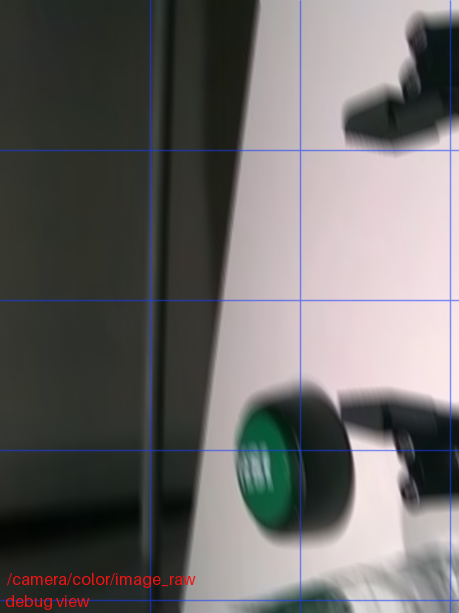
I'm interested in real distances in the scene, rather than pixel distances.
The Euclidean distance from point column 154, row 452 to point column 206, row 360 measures 274 millimeters.
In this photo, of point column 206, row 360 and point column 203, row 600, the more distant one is point column 206, row 360.
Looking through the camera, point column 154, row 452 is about 803 millimeters away.
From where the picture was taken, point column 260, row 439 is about 338 millimeters away.
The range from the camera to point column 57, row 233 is 918 millimeters.
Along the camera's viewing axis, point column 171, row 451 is 1049 millimeters out.
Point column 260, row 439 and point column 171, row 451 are 741 millimeters apart.
